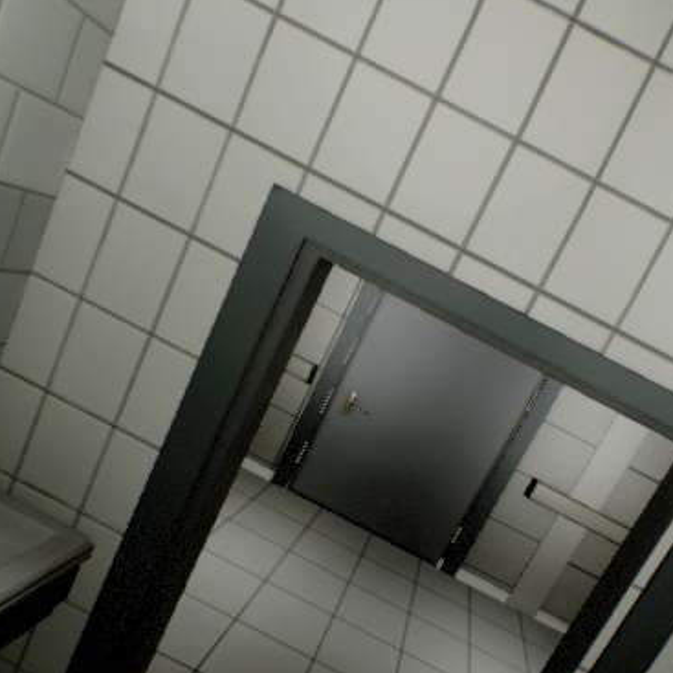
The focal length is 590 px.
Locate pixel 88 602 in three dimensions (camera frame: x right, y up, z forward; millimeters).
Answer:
(-856, -943, 2078)

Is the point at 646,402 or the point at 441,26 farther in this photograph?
the point at 441,26

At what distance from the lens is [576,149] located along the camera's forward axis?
1670mm

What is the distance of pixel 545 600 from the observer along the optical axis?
476 centimetres

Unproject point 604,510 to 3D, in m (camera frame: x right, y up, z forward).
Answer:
(2.31, -1.50, 4.64)

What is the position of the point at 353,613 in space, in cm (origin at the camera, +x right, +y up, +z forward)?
(11, -188, 376)

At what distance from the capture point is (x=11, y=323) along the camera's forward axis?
2080 mm

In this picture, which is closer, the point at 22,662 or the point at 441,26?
the point at 441,26

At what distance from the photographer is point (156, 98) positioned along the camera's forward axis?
6.39ft

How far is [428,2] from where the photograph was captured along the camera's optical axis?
5.77 feet

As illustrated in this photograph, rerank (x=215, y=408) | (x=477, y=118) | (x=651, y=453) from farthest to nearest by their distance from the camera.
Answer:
(x=651, y=453) → (x=215, y=408) → (x=477, y=118)

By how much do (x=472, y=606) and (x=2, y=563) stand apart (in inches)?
150

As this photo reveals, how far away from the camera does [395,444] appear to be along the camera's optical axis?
16.4 feet

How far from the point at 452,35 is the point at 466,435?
3635mm

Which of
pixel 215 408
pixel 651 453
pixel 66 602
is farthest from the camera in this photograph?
pixel 651 453

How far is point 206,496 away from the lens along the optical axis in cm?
197

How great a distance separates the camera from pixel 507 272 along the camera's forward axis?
172 cm

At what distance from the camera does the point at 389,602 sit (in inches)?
161

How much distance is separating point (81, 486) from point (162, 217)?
931mm

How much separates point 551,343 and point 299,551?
10.5 feet

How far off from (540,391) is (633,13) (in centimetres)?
347

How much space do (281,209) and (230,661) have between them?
92.1 inches

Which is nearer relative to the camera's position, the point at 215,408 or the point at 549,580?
the point at 215,408
